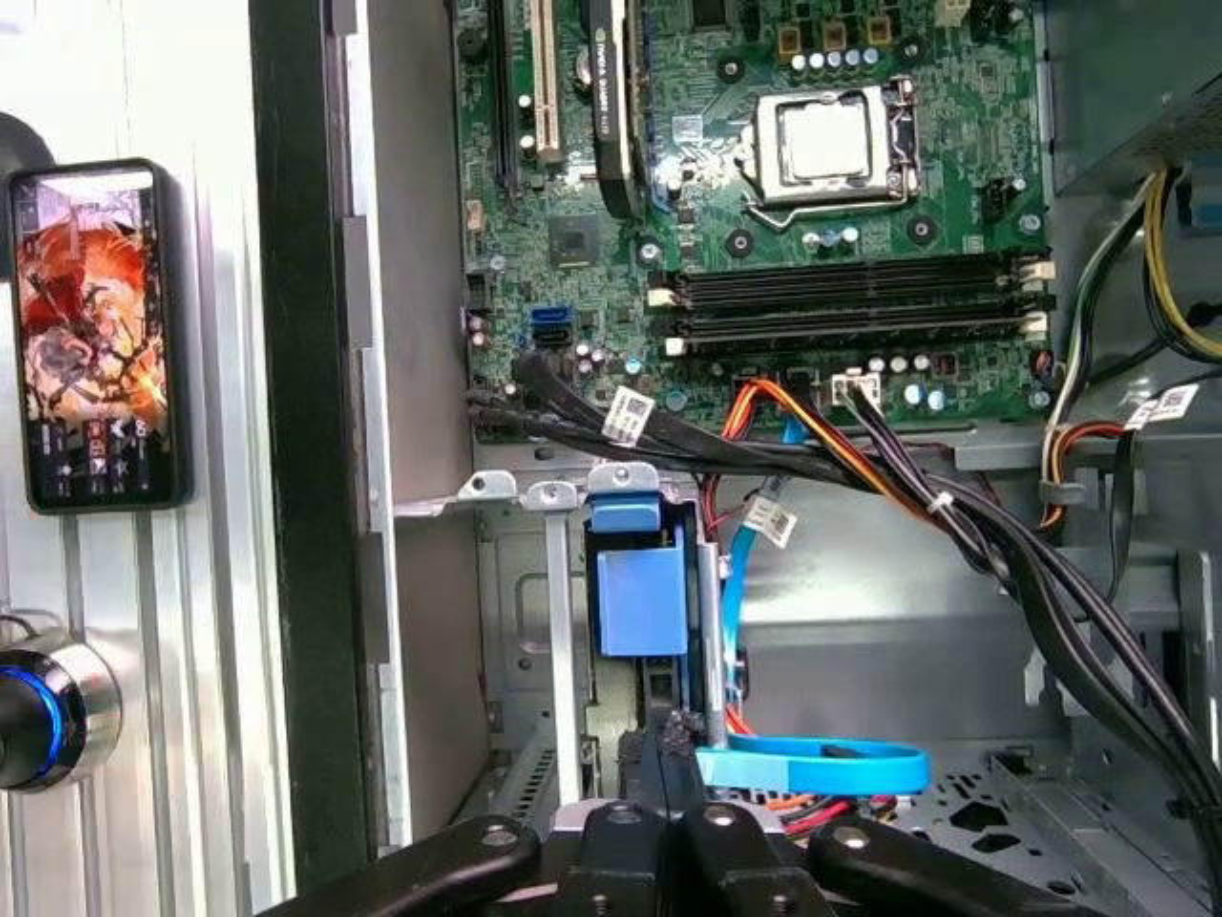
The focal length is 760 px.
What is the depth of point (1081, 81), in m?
0.295
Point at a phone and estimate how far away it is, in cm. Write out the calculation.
Location: (96, 333)
Opposite edges: (84, 164), (111, 511)
Span in the image = √((111 − 84)² + (511 − 164)²) = 348 px
Physical span ≈ 16.7 cm
Distance = focal length × physical span ÷ span in the image = 760 × 16.7 ÷ 348 = 36.5 cm
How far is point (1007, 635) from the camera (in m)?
0.329
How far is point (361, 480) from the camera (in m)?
0.180
